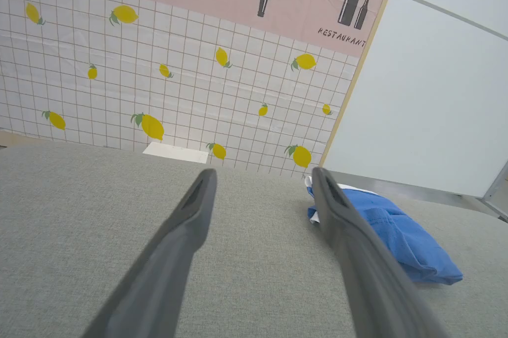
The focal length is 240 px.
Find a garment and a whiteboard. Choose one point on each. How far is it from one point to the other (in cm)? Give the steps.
Garment: pixel (424, 259), depth ~ 25.5 cm
Whiteboard: pixel (454, 90), depth ~ 106.8 cm
Difference across the image ~ 84.2 cm
Depth difference = 106.8 - 25.5 = 81.3 cm
Straight-line distance = sqrt(difference across the image**2 + depth difference**2) = sqrt(84.2**2 + 81.3**2) = 117.0 cm
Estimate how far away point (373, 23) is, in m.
0.789
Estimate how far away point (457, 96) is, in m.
1.082
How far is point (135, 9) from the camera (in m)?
0.719
